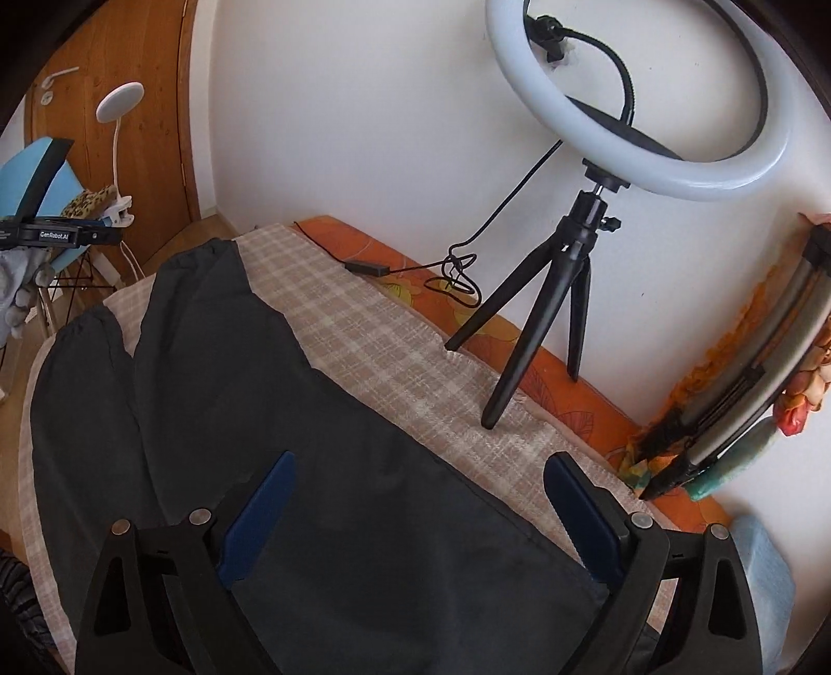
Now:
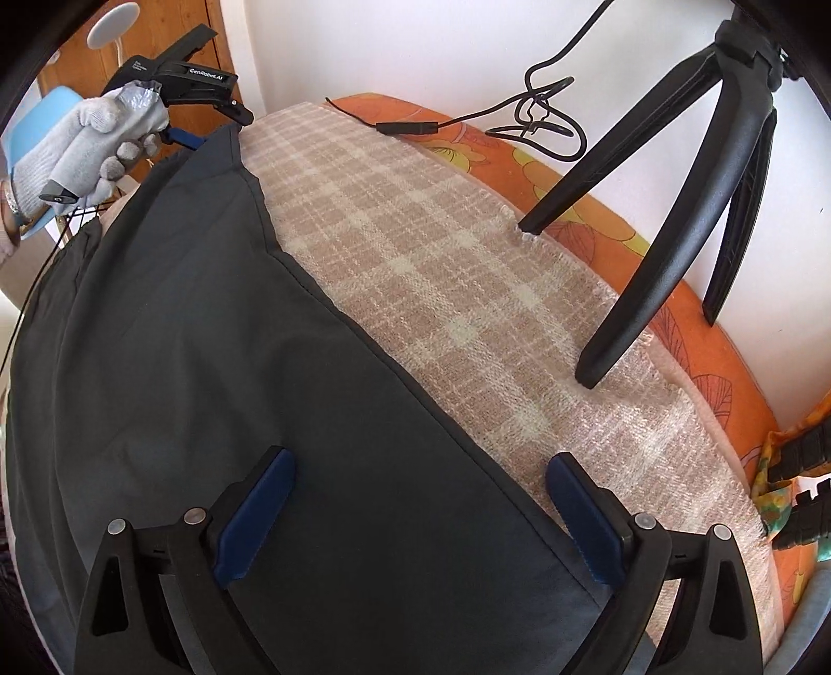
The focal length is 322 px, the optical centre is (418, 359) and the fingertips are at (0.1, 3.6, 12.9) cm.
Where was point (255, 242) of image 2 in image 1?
[290, 358]
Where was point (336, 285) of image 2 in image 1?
[351, 389]
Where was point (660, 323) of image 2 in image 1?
[534, 388]
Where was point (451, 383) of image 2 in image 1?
[420, 433]
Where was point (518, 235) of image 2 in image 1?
[445, 353]
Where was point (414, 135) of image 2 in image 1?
[374, 276]
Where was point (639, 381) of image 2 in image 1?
[519, 422]
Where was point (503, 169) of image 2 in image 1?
[433, 299]
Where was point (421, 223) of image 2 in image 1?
[390, 349]
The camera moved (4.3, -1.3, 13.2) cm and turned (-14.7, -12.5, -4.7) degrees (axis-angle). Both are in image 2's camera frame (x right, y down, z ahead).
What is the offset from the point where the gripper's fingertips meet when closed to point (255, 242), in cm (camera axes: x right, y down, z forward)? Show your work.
Match in image 1: (290, 358)
Lens distortion: too large to triangulate
Depth ~ 15.0 cm
Right of the camera ~ -8.9 cm
Down from the camera ~ -6.4 cm
Offset = (right, down, depth) - fingertips = (-8.9, -6.4, 15.0) - (0.1, 3.6, 12.9) = (-9.0, -10.0, 2.1) cm
Between the fingers? no
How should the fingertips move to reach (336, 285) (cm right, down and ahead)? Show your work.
Match in image 1: (351, 389)
Lens distortion: small
Corrected for the turn = (351, 389) rotated by (14.7, 12.5, 4.7) degrees = (423, 303)
Parallax in x = 423 - 336 = 87 px
Pixels from centre = 423 - 418 = 5 px
Depth = (focal length * move right - pixels from centre * move ahead) / parallax = (322 * 4.3 - 5 * 13.2) / 87 = (1384.6 - 66) / 87 = 1318.6 / 87 = 15.2 cm
Right of the camera ~ -4.0 cm
Down from the camera ~ -3.6 cm
Offset = (right, down, depth) - fingertips = (-4.0, -3.6, 15.2) - (0.1, 3.6, 12.9) = (-4.1, -7.2, 2.3) cm
Between the fingers? no
